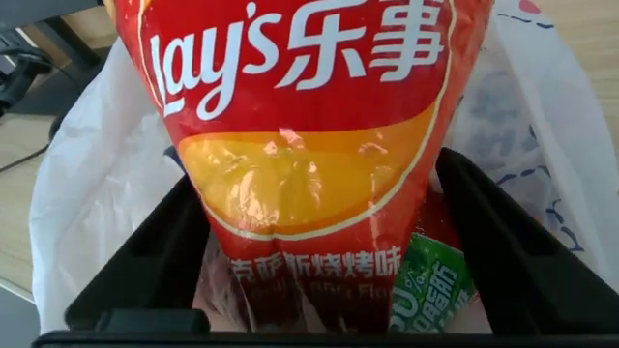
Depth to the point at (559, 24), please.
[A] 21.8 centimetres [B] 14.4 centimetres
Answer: [A]
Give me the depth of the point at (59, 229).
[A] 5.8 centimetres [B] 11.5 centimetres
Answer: [B]
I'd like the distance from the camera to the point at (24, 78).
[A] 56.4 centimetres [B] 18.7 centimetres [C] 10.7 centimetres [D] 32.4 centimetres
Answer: [A]
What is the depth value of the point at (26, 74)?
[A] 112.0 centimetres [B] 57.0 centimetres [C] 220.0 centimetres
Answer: [B]
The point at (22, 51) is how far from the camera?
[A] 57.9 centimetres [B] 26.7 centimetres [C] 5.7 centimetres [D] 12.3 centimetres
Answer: [A]
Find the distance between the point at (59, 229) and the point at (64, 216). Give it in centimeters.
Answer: 0.5 centimetres
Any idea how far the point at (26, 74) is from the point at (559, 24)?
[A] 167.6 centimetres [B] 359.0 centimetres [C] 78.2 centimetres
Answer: [C]
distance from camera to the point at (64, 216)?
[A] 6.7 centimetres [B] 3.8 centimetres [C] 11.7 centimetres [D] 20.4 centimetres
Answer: [C]
